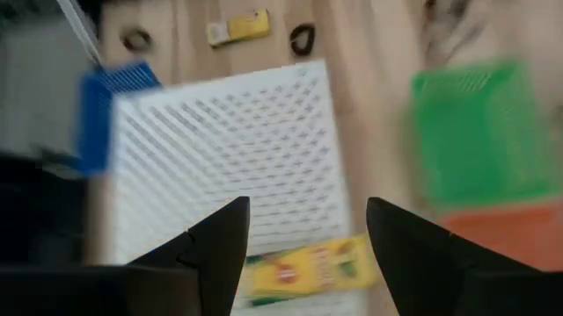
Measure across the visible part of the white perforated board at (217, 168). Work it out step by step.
Actual size: about 21.6 cm
Edge pixels: (113, 186), (338, 148)
Size in pixels = sqrt((338 - 113)^2 + (186 - 148)^2) = 228 px
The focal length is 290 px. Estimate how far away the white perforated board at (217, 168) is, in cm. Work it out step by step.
Depth = focal length * actual size / size in pixels = 290 * 21.6 / 228 = 27.5 cm
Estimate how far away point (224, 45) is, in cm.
44.9
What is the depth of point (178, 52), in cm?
46.4
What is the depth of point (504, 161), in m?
0.334
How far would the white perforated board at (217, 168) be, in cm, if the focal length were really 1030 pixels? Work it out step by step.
Depth = focal length * actual size / size in pixels = 1030 * 21.6 / 228 = 97.6 cm
